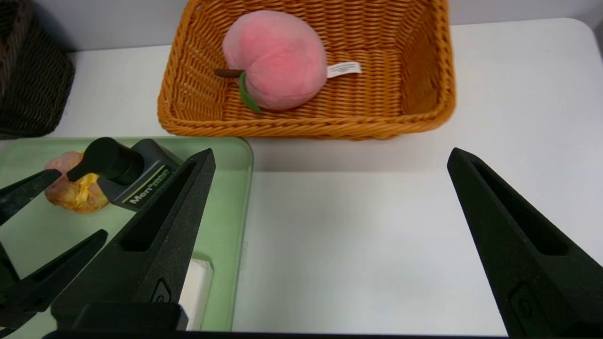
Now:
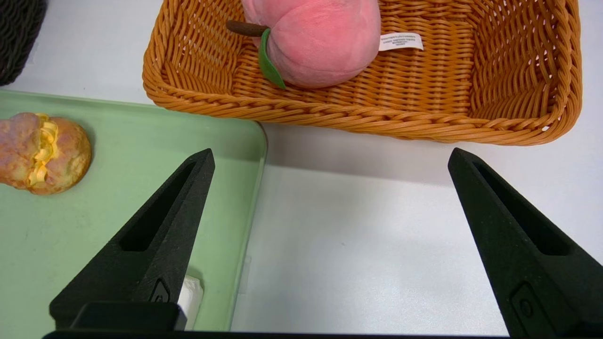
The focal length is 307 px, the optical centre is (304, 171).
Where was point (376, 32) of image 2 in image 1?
[322, 65]
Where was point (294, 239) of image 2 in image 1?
[279, 225]
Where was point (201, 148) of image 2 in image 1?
hidden
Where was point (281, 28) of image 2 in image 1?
[252, 71]
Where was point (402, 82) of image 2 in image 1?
[351, 98]
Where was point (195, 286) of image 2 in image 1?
[207, 265]
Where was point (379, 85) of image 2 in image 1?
[334, 103]
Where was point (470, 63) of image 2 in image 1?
[399, 79]
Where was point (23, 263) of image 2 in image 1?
hidden
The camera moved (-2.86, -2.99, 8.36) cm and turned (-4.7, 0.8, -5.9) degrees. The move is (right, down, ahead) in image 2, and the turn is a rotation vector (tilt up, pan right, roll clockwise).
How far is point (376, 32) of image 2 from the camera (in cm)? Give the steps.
Match in image 1: (322, 65)
Lens distortion: small
Without the rotation = (322, 65) rotated by (4.7, -0.8, 5.9) degrees = (331, 38)
Shift in x = 331 - 376 = -45 px
Pixels from centre = 331 - 304 = 27 px
Depth = (focal length * move right - pixels from centre * move ahead) / shift = (307 * (-2.86) - 27 * 8.36) / (-45) = (-878.02 - 225.72) / (-45) = -1103.74 / (-45) = 24.5 cm
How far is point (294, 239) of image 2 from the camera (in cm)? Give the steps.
Match in image 1: (279, 225)
Lens distortion: small
Without the rotation = (279, 225) rotated by (4.7, -0.8, 5.9) degrees = (271, 196)
Shift in y = 196 - 239 = -43 px
Pixels from centre = 196 - 171 = 25 px
Depth = (focal length * move down - pixels from centre * move ahead) / shift = (307 * (-2.99) - 25 * 8.36) / (-43) = (-917.93 - 209) / (-43) = -1126.93 / (-43) = 26.2 cm
